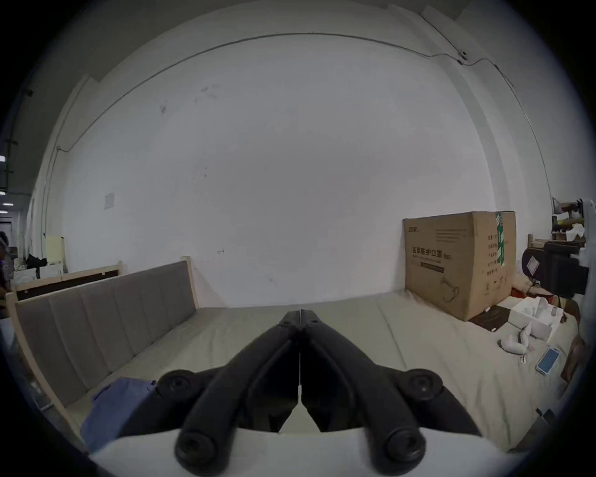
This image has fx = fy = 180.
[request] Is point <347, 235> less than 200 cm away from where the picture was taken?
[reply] yep
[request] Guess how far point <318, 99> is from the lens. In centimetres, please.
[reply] Somewhere near 105.4 cm.
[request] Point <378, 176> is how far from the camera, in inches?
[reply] It's roughly 42.4 in from the lens.
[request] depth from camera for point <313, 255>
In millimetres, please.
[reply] It's about 1091 mm away.
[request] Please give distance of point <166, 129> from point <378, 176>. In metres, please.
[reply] Looks like 1.760 m.
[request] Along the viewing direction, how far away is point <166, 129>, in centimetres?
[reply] Roughly 104.5 cm from the viewpoint.
